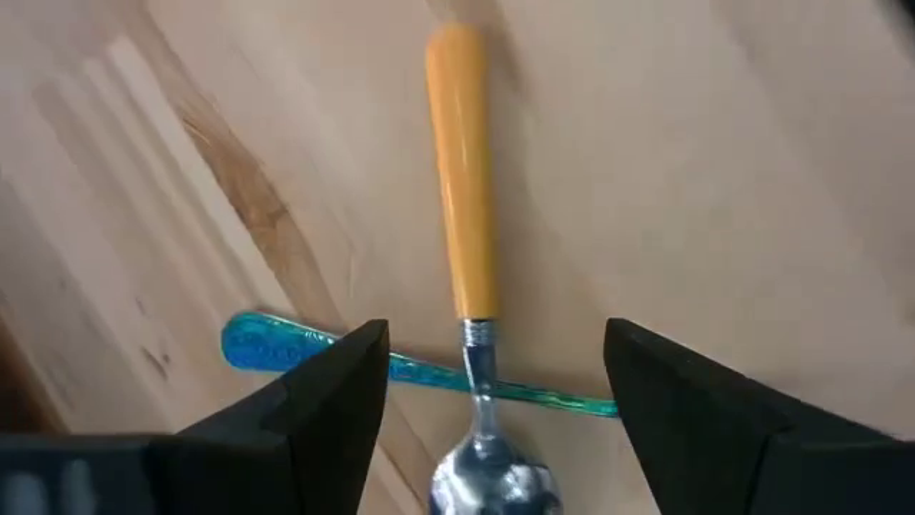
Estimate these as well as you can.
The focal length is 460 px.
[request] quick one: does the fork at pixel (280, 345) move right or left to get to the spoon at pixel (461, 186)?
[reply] right
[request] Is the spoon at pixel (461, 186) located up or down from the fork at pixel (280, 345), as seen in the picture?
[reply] up
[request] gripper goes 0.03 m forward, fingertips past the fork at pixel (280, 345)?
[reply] no
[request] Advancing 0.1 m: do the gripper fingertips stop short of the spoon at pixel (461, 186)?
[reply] no
